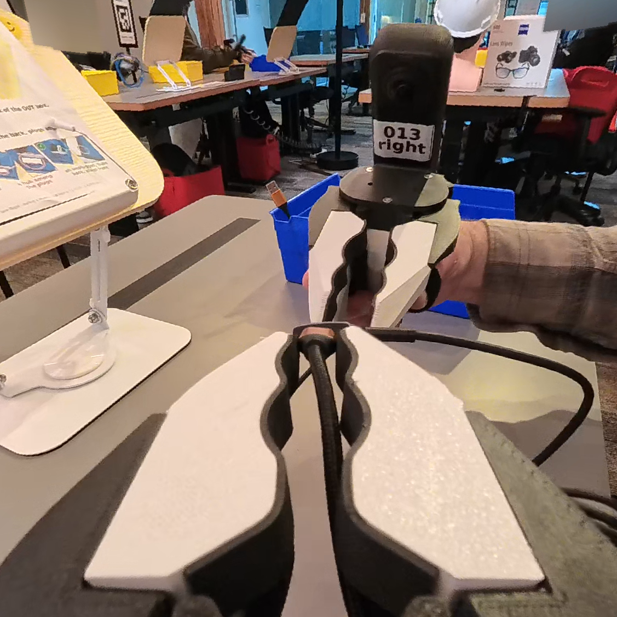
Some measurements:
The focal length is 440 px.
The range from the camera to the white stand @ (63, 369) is 47.5 centimeters.
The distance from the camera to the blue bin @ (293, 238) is 61.0 centimeters.
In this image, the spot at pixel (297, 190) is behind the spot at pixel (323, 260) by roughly 329.1 centimeters.
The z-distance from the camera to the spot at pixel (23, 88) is 45.9 centimeters.
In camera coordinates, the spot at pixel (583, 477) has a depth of 33.7 centimeters.
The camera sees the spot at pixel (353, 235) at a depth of 27.4 centimeters.
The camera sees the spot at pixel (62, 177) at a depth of 43.2 centimeters.
